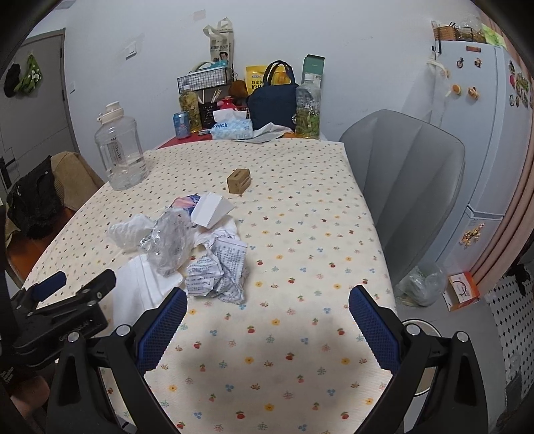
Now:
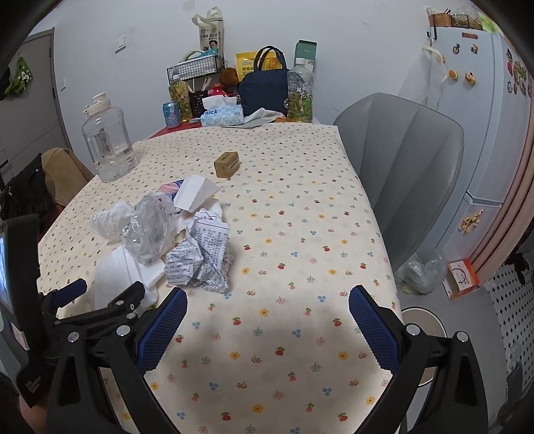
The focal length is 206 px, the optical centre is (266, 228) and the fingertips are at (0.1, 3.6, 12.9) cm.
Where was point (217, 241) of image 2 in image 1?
[236, 257]
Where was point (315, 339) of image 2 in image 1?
[321, 346]
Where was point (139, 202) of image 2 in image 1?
[160, 217]
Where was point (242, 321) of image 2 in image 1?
[256, 329]
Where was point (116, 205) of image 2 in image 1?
[135, 217]
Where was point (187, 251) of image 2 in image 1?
[207, 266]
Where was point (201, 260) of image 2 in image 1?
[221, 275]
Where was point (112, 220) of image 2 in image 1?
[130, 232]
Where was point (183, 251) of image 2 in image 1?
[204, 265]
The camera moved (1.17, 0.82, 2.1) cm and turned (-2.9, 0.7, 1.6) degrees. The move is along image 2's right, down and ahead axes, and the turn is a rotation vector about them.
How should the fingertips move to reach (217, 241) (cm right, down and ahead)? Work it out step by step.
Match in image 1: (236, 257)
Lens distortion: small
Without the rotation = (236, 257) rotated by (2.9, -0.7, -1.6) degrees = (234, 247)
Parallax in x = 234 - 217 = 17 px
Pixels from centre = 234 - 266 = -32 px
Depth = (focal length * move right - pixels from centre * move ahead) / parallax = (206 * 1.17 - (-32) * 2.1) / 17 = (241.02 - (-67.2)) / 17 = 308.22 / 17 = 18.1 cm
Right of the camera = (x - centre x) * depth / focal length = (217 - 266) * 18.1 / 206 = -4.3 cm
Down from the camera = (y - centre y) * depth / focal length = (241 - 228) * 18.1 / 206 = 1.1 cm
From the fingertips = (right, down, depth) - fingertips = (-4.3, 1.1, 18.1) - (0.1, 3.6, 12.9) = (-4.4, -2.5, 5.2) cm
Between the fingers? no
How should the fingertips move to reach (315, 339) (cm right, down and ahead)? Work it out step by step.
Match in image 1: (321, 346)
Lens distortion: too large to triangulate
Depth by eye ~ 15.4 cm
Right of the camera ~ 4.2 cm
Down from the camera ~ 9.4 cm
From the fingertips = (right, down, depth) - fingertips = (4.2, 9.4, 15.4) - (0.1, 3.6, 12.9) = (4.1, 5.8, 2.5) cm
Between the fingers? no
